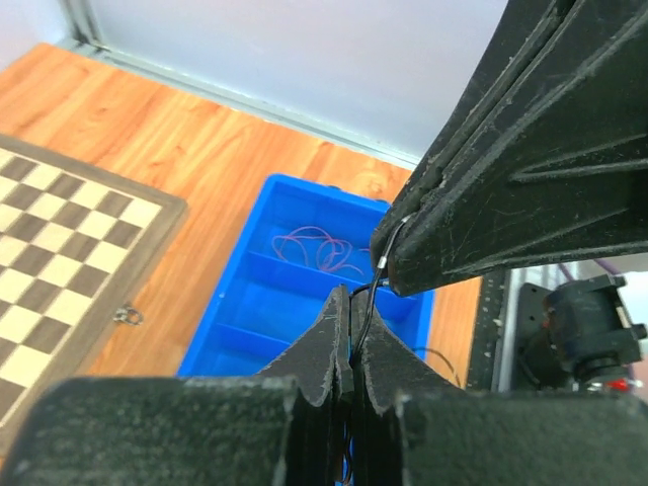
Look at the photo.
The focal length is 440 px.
| closest between point x=402, y=204 and point x=325, y=183 | Point x=402, y=204. |
| closest between point x=629, y=408 and point x=122, y=83 | Point x=629, y=408. |
| closest between point x=563, y=314 and point x=51, y=45 | Point x=563, y=314. |
| estimated 3D distance, point x=360, y=323 to point x=402, y=204 | 3.1 centimetres. |
| point x=360, y=323 camera range | 10.9 centimetres. |
